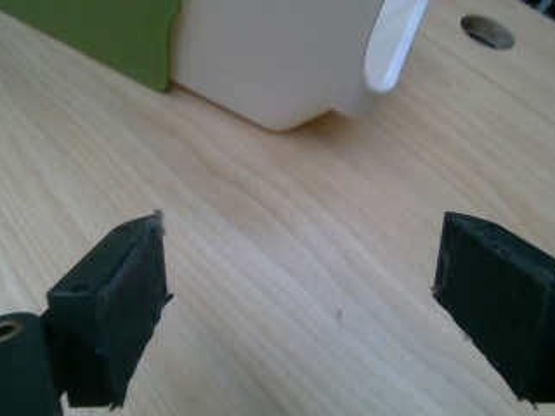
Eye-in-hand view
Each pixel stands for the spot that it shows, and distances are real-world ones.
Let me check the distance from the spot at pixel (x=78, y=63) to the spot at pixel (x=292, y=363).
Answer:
The vector from the spot at pixel (x=78, y=63) to the spot at pixel (x=292, y=363) has a length of 21.2 cm.
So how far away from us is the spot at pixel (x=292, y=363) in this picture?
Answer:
The range from the camera to the spot at pixel (x=292, y=363) is 16.3 cm.
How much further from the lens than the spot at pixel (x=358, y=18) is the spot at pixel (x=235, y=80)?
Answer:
The front-to-back separation from the spot at pixel (x=358, y=18) back to the spot at pixel (x=235, y=80) is 5.0 cm.
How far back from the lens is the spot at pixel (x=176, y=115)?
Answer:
From the lens, the spot at pixel (x=176, y=115) is about 22.1 cm away.
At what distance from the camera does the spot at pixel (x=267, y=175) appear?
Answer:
The photo places the spot at pixel (x=267, y=175) at a depth of 21.0 cm.
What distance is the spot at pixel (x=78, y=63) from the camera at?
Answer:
The range from the camera to the spot at pixel (x=78, y=63) is 22.7 cm.
